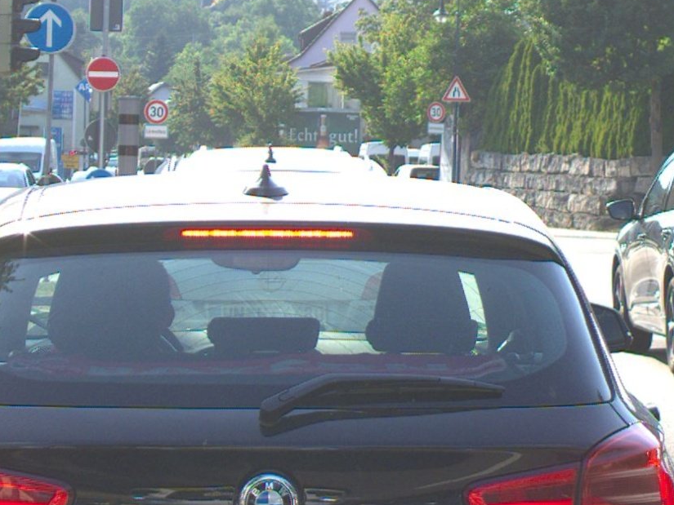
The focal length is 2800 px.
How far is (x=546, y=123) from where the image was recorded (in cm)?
7821

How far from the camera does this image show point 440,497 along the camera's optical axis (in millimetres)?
4887

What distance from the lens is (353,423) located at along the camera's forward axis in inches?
194

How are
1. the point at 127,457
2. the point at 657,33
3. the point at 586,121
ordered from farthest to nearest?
the point at 586,121, the point at 657,33, the point at 127,457

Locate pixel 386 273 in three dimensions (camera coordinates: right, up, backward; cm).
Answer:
(9, -4, -524)

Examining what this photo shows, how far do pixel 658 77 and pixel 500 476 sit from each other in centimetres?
5720

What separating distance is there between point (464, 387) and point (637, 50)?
5695cm

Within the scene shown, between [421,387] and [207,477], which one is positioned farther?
[421,387]

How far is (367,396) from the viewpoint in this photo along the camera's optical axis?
523cm

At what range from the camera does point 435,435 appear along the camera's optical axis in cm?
500

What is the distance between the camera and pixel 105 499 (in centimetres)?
487

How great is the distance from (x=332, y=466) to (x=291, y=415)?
0.14 m

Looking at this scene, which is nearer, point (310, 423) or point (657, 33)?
point (310, 423)

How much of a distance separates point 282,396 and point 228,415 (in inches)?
13.1

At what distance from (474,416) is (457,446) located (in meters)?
0.20

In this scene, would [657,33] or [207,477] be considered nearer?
[207,477]

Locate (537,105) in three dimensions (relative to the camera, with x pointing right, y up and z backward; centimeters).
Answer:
(572, 417, -7985)

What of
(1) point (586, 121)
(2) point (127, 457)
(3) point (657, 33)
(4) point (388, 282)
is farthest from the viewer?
(1) point (586, 121)

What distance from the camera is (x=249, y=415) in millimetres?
5028

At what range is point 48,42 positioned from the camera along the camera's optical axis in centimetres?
2900

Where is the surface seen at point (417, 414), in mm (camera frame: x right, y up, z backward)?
(142, -286, -4978)

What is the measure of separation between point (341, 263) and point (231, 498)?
0.65m

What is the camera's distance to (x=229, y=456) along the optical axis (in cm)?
492
